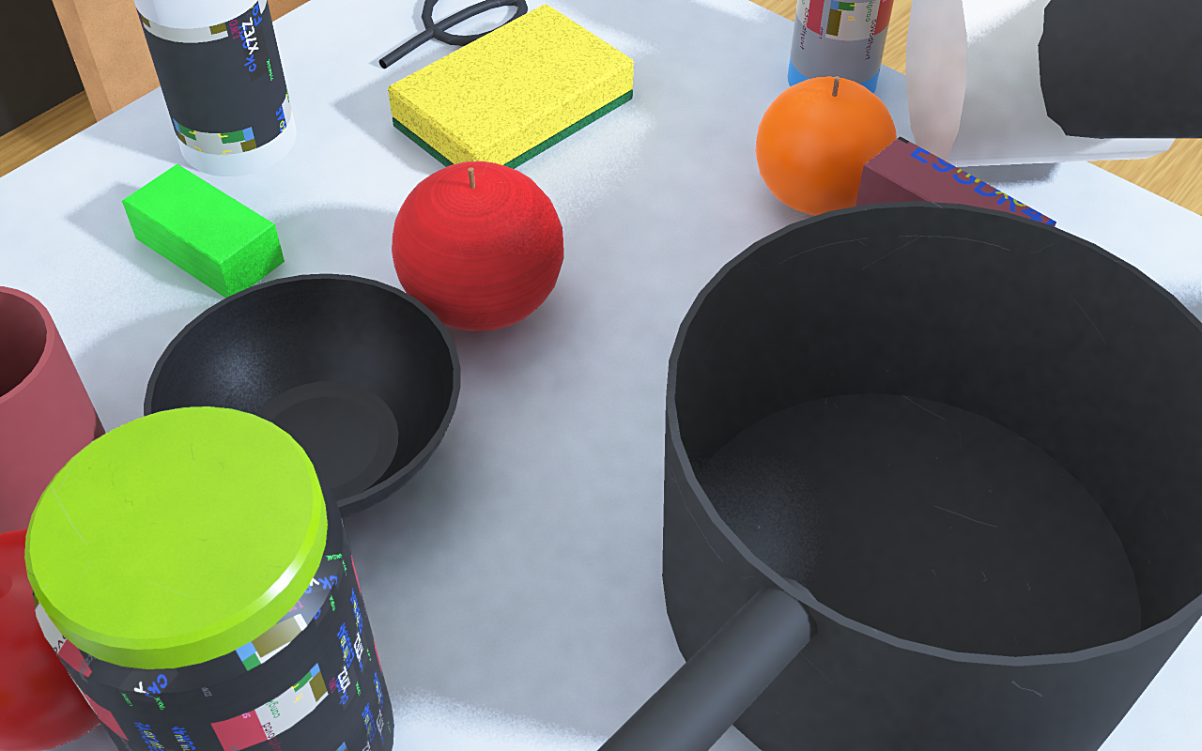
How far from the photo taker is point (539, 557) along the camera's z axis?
543mm

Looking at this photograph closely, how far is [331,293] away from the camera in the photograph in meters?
0.589

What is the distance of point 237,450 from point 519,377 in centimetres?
23.0

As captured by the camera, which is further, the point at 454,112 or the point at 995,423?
the point at 454,112

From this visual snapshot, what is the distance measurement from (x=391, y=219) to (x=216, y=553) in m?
0.335

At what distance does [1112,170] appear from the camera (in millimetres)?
1989

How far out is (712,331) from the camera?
50.2 cm

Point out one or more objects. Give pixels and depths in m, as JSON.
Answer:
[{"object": "jar", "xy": [207, 590], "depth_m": 0.356}, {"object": "bowl", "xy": [324, 375], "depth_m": 0.597}]

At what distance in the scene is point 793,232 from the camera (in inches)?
19.82

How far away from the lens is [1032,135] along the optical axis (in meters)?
0.613

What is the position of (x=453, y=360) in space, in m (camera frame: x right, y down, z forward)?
(-0.062, -0.006, 0.554)

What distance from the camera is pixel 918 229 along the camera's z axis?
520 millimetres

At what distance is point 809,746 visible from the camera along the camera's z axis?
462mm

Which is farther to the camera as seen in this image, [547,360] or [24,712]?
[547,360]

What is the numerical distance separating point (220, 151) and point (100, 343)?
0.124 meters

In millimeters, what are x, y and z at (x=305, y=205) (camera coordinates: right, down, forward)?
(-153, -88, 680)

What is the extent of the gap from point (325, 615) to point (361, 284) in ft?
0.765
